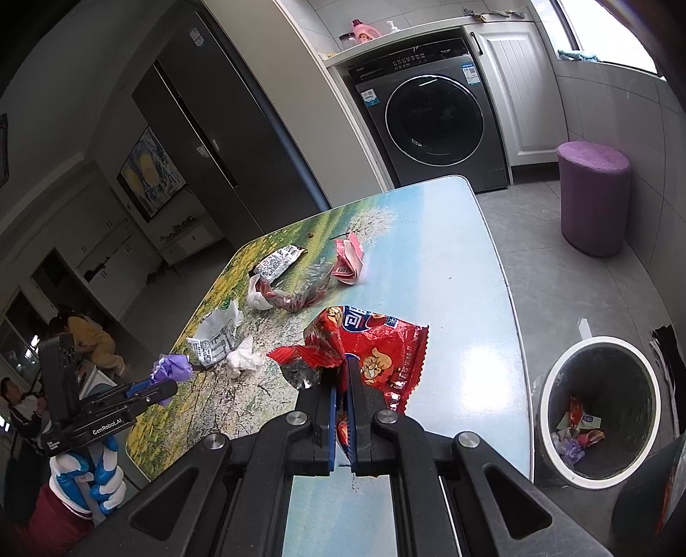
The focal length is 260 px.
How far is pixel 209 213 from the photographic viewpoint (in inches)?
70.77

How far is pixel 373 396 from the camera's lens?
91 mm

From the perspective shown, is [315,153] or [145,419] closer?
[145,419]

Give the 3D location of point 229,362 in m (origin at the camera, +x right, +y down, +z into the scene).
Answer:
(-0.134, 0.079, 0.296)

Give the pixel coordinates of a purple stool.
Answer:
[594, 197]

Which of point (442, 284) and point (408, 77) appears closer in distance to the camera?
point (442, 284)

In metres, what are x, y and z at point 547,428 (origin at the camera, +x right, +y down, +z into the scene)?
(0.285, 0.178, 0.241)

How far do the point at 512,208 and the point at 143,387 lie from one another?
54.19 inches

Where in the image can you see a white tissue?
(245, 360)

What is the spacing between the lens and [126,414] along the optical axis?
0.159 m

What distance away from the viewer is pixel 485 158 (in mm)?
1021

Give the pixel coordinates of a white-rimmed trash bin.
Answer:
(600, 342)

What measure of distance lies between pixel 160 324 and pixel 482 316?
2634mm

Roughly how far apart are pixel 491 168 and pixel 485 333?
1.262 m

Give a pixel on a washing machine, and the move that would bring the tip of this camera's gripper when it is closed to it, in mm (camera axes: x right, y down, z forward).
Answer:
(437, 124), offset (463, -849, 849)

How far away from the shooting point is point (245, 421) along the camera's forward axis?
25.3 centimetres

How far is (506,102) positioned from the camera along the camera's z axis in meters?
0.790

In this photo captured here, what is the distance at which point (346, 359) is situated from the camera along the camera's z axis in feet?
0.358

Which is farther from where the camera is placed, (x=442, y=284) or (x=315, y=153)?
(x=315, y=153)

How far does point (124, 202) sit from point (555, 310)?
4.471 meters

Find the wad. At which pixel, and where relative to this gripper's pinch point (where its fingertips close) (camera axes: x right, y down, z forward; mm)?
(174, 366), offset (-178, 38, 109)

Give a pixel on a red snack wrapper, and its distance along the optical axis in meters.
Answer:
(377, 347), 0.122 meters

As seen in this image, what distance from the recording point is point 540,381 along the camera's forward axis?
0.496 meters
